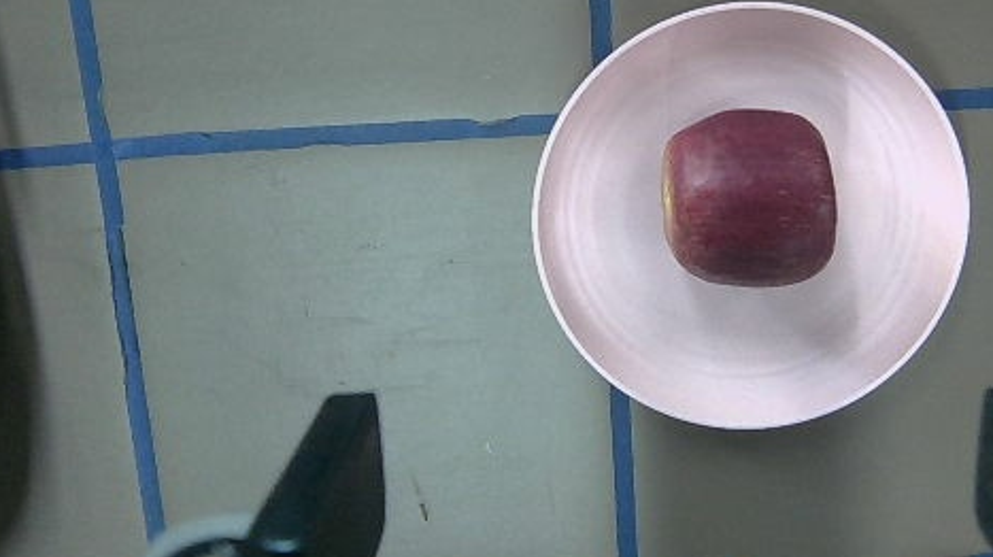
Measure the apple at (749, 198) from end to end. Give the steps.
True span ≈ 7.3 cm
Edges: (749, 109), (749, 285)
Span in pixels = 285 - 109 = 176 px
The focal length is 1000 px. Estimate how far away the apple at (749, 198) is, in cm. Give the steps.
Depth = focal length × true span / span in pixels = 1000 × 7.3 / 176 = 41.5 cm
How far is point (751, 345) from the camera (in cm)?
48.2
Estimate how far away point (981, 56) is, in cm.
46.5
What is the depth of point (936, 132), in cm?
44.7
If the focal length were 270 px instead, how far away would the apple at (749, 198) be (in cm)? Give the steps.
Depth = focal length × true span / span in pixels = 270 × 7.3 / 176 = 11.2 cm
